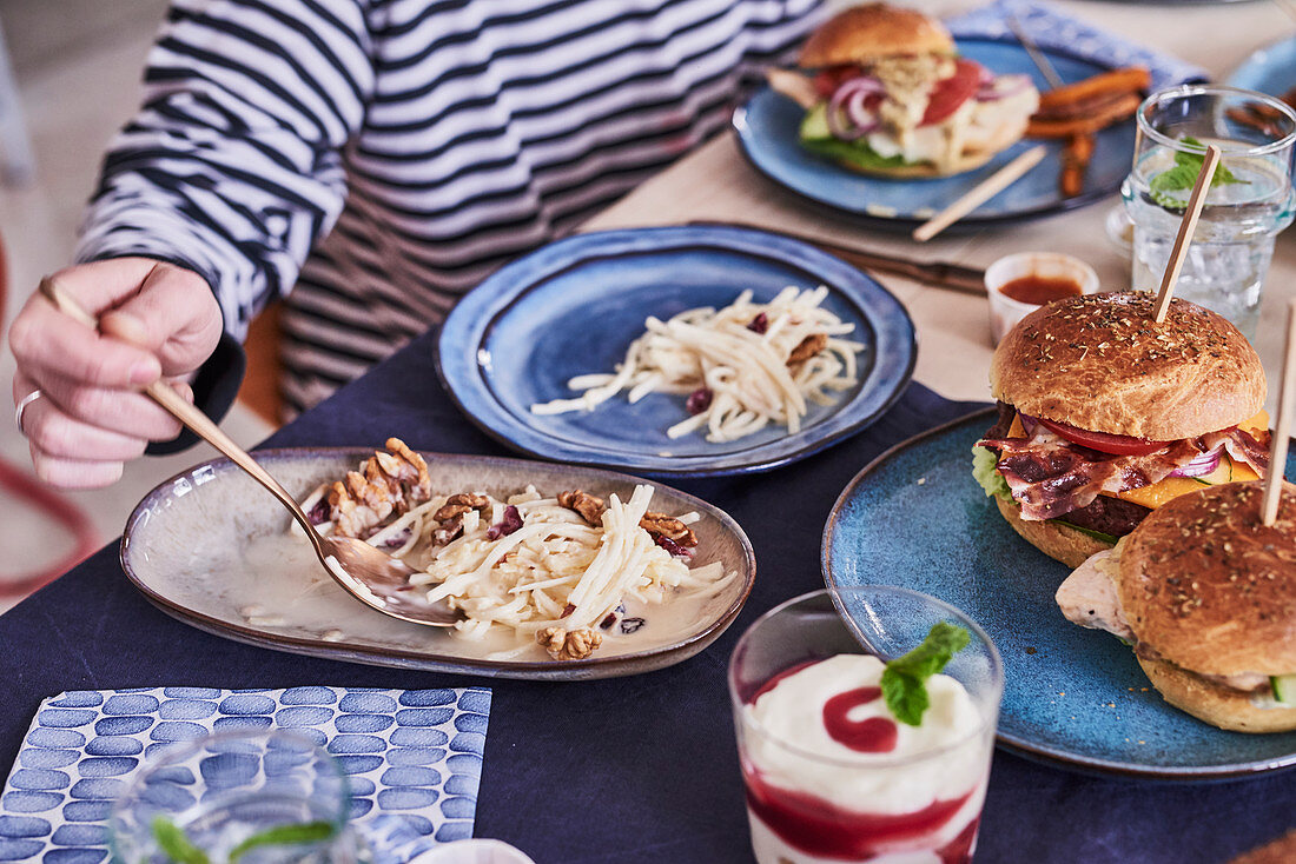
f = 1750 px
### who is bigger, the oval speckled plate at (309,615) or the metal spoon?
The oval speckled plate

### Please estimate the real-world length of the blue ceramic plate at (612,311), taking its longest visible dimension.
About 266 mm

### From where this photo was taken, how far away is the metal spoon?
About 783 mm

